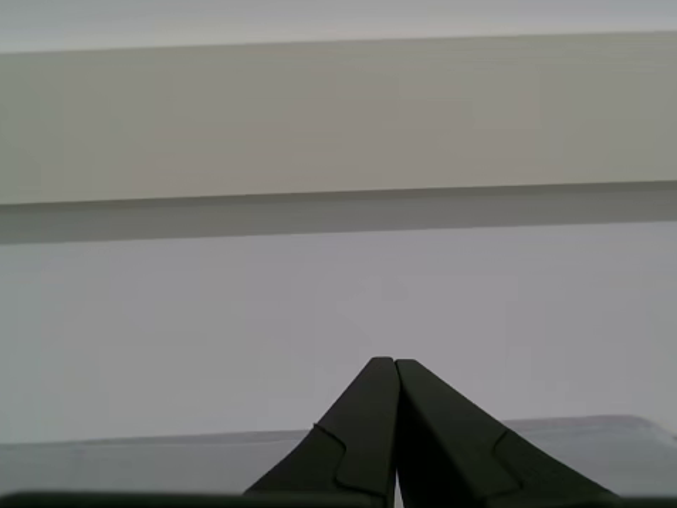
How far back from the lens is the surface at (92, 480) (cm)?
50.7cm
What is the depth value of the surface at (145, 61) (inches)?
16.1in
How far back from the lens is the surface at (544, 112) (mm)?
417mm
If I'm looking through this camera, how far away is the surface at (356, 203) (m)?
0.478m
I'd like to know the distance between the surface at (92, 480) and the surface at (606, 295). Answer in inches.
20.0in
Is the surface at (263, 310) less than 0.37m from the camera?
no
